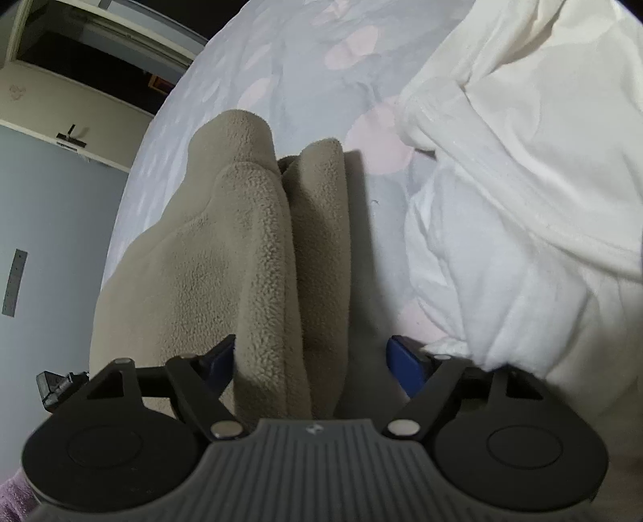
**Question:** What's the z-distance of the surface at 133,142 from the camera?
**Answer:** Looks like 189.1 cm.

**Question:** Is the surface at 299,183 out past 27 cm from the camera?
**Answer:** No

**Question:** Guess how far the surface at 532,182 is from the lens.
**Answer:** I'd estimate 8.3 cm.

**Question:** Say which is more distant from the camera: the surface at 268,357 or the surface at 94,103.
**Answer:** The surface at 94,103 is farther.

